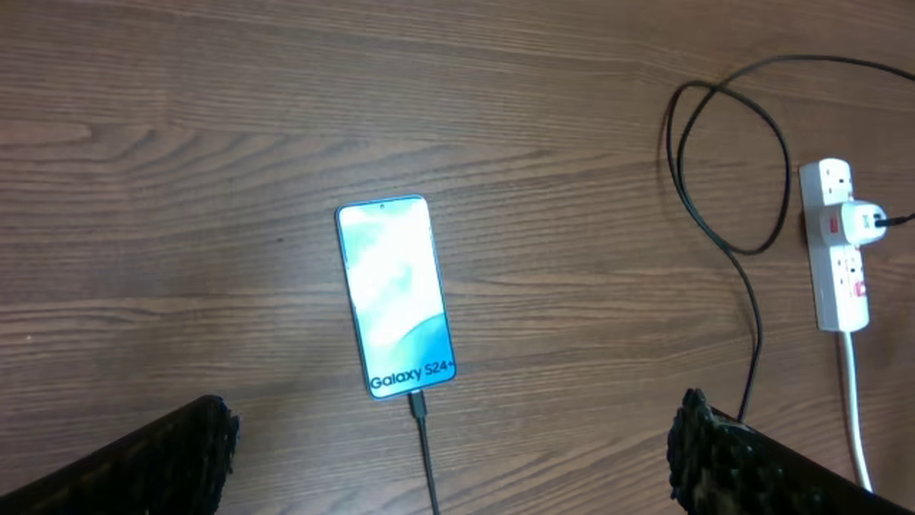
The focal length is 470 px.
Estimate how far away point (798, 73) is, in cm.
58.5
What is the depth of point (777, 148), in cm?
56.1
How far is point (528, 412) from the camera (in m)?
0.42
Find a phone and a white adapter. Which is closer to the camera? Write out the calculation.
Phone: pixel (382, 226), depth ~ 37.9 cm
White adapter: pixel (839, 216), depth ~ 51.9 cm
Depths: 37.9 < 51.9
Answer: phone
